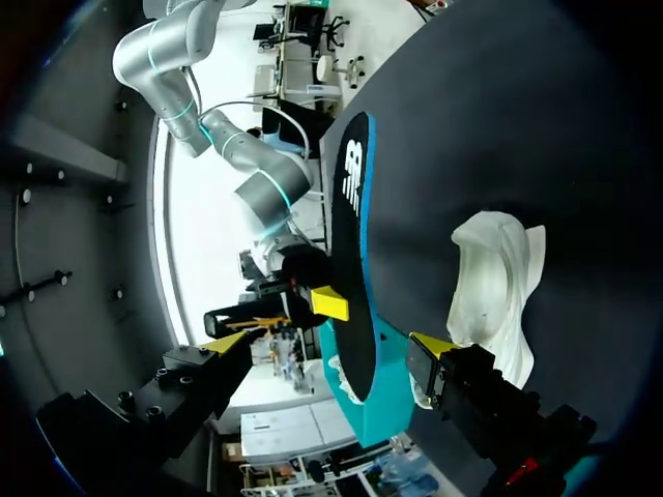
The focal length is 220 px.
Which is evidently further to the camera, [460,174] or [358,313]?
[460,174]

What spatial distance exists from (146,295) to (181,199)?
4.829 feet

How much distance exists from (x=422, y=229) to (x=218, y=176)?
9.978 ft

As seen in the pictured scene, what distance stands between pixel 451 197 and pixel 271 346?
133.78 inches

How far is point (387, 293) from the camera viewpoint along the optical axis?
53.1 cm

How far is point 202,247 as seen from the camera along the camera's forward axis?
271.2cm

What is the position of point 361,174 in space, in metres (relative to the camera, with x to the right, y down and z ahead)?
(0.020, -0.052, 0.136)

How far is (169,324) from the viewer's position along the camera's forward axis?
7.625 feet

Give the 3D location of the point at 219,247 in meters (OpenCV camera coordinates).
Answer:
(-1.543, -0.084, 2.777)

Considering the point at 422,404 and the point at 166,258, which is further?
the point at 166,258

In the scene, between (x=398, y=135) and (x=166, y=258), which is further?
(x=166, y=258)

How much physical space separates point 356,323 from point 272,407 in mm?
3414

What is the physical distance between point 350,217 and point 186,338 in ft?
11.672

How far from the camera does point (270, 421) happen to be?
229.5 centimetres

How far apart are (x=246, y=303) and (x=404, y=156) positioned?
2437 mm

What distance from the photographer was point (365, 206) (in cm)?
13.5

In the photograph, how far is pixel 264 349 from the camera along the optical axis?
3.124 m

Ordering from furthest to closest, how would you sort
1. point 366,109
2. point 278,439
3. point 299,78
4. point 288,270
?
point 299,78, point 278,439, point 366,109, point 288,270

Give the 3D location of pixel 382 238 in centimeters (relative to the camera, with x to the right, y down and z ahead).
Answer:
(13.0, -3.8, 53.0)

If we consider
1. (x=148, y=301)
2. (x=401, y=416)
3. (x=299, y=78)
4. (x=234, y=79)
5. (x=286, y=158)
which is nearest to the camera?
(x=286, y=158)

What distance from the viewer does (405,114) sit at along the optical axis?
0.360 meters

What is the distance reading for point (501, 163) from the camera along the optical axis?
0.654 feet

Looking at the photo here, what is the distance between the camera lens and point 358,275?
0.153 meters
